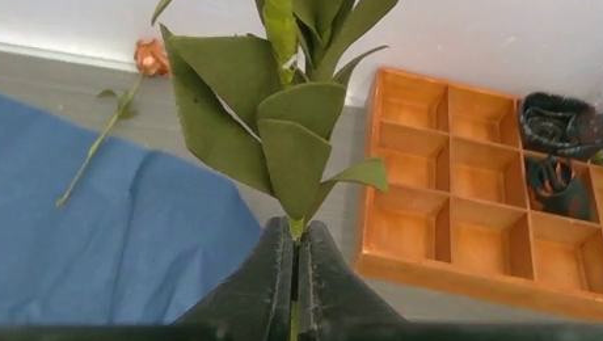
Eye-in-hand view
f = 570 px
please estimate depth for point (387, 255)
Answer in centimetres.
about 53.6cm
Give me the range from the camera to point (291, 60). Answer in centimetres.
about 10.8cm
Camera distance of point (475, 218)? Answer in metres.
about 0.607m
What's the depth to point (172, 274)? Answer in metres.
about 0.462m
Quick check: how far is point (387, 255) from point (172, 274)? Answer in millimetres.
about 200mm
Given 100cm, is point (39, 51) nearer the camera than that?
yes
